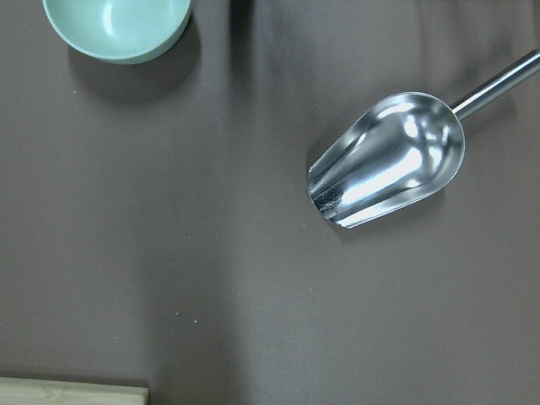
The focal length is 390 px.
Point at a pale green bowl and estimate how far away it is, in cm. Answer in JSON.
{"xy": [116, 31], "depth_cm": 38.7}
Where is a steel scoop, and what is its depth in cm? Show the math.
Location: (400, 153)
Edge pixels: (410, 92), (449, 179)
Span in the image = √((449 − 410)² + (179 − 92)²) = 95 px
Actual span ≈ 8.7 cm
Depth = focal length × actual span ÷ span in the image = 390 × 8.7 ÷ 95 = 35.7 cm
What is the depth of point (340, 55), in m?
0.392
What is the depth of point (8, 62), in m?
0.394
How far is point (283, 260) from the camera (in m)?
0.385
